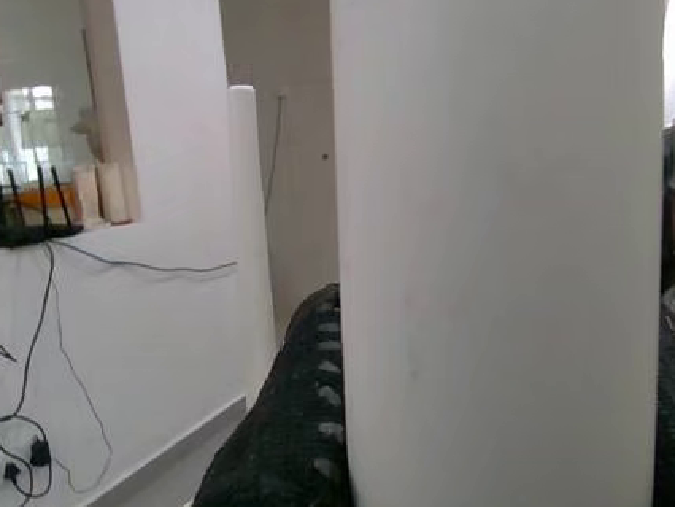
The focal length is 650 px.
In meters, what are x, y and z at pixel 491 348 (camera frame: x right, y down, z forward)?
(0.013, 0.008, 0.054)

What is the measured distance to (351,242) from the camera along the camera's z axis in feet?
0.20

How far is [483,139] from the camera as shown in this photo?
0.180 ft

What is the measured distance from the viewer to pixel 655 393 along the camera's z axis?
0.192 feet

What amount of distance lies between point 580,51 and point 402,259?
2.5 centimetres

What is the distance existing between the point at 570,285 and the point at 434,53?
0.02 m

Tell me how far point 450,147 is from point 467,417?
0.02 meters

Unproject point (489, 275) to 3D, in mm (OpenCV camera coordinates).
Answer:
(13, 2, 54)

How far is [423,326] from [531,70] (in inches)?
0.97

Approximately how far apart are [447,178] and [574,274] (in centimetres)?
1.4

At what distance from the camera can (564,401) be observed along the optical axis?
0.05 metres

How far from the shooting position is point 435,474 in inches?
2.21

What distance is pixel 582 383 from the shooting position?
0.05 metres

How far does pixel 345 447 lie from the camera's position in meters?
0.06

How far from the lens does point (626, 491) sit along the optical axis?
56 millimetres

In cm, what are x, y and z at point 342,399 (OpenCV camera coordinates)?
(0.1, 1.5, 6.5)

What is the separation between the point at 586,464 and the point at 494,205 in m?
0.02

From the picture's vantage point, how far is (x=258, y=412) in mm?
65
